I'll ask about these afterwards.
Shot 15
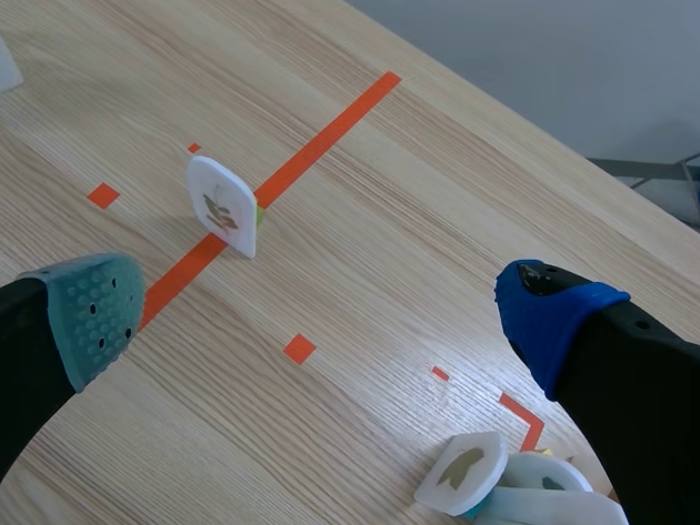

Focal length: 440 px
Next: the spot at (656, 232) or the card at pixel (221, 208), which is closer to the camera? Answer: card at pixel (221, 208)
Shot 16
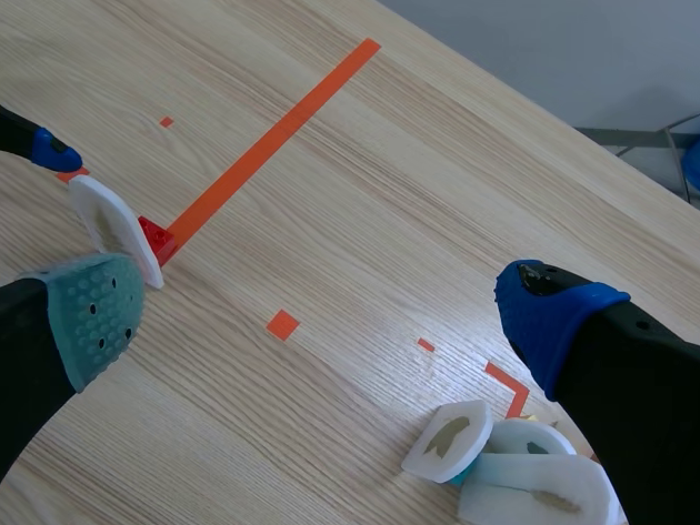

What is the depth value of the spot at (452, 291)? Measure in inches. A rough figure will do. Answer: 16
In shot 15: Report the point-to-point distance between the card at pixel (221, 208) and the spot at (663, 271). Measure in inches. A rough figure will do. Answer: 19
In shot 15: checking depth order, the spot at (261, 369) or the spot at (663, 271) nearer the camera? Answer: spot at (261, 369)
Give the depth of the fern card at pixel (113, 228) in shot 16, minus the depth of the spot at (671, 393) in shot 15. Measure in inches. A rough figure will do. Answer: 9
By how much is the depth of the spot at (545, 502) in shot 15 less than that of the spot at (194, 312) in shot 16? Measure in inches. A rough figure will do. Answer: 3
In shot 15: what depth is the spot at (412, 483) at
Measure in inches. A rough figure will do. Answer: 13
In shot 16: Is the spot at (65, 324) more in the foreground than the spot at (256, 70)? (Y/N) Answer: Y
